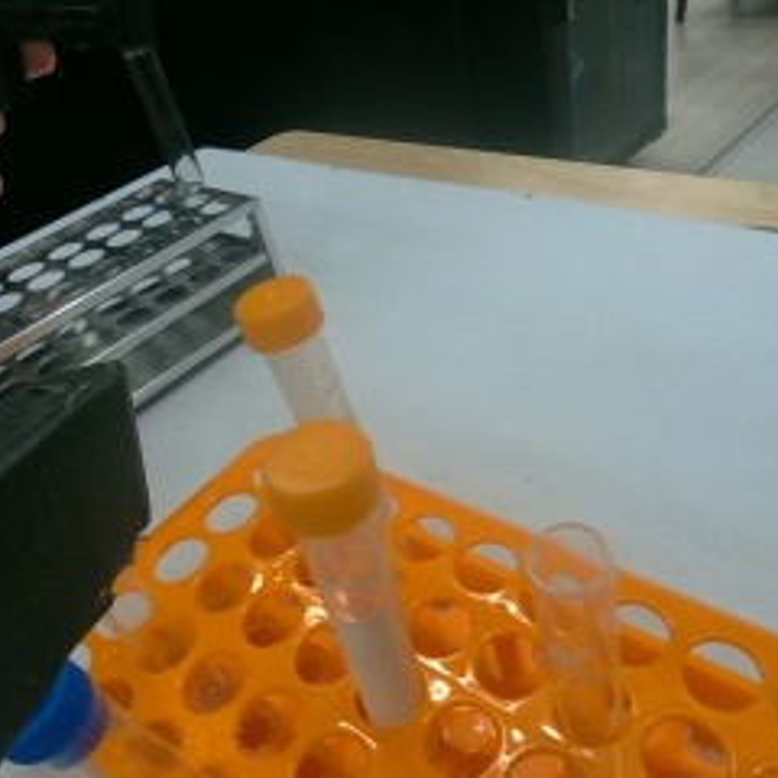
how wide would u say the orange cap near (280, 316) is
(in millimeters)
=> 19 mm.
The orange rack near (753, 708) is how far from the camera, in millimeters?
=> 158 mm.
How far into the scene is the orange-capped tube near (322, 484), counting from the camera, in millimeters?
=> 121 mm.
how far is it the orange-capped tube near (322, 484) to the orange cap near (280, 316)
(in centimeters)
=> 6 cm.
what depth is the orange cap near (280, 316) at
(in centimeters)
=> 17 cm.
